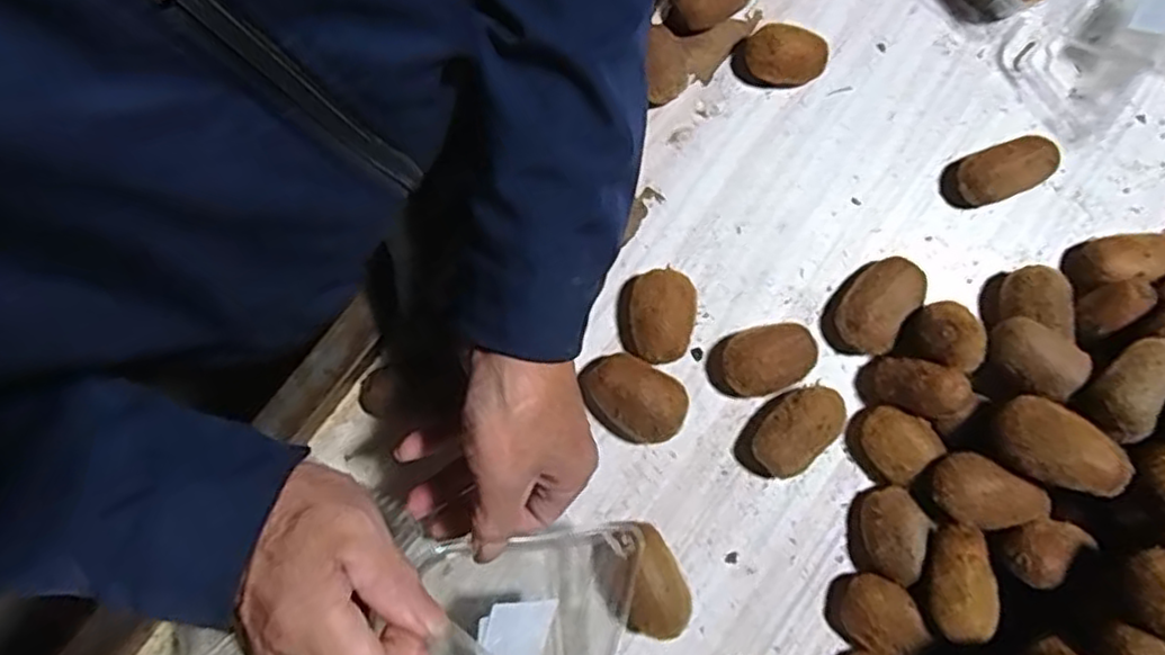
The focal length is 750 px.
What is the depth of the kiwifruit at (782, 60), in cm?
52.9
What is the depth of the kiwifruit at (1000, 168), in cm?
51.7
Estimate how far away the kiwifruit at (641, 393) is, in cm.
48.8
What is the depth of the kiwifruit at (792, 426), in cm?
49.1
